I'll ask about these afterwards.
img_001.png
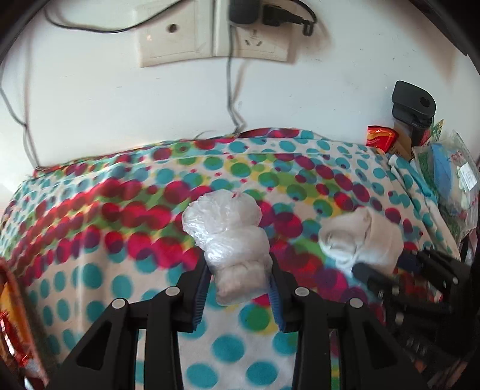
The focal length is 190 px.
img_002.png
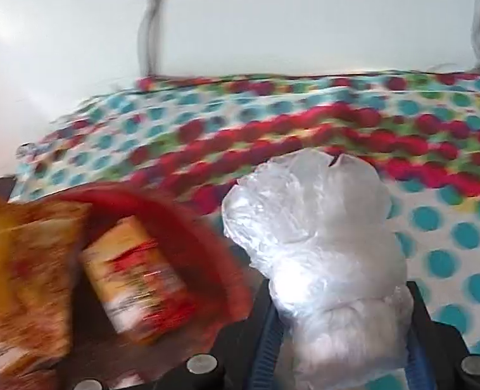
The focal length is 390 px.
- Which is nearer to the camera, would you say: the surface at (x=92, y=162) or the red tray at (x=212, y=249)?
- The red tray at (x=212, y=249) is closer to the camera.
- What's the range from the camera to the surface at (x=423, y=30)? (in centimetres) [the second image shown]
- Close to 35.9 cm.
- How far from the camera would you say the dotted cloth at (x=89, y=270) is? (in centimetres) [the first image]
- It's 12.2 cm away.
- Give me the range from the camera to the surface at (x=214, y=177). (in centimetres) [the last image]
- Looks like 35.7 cm.
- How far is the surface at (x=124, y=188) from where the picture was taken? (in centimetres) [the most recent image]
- 31.9 cm or so.
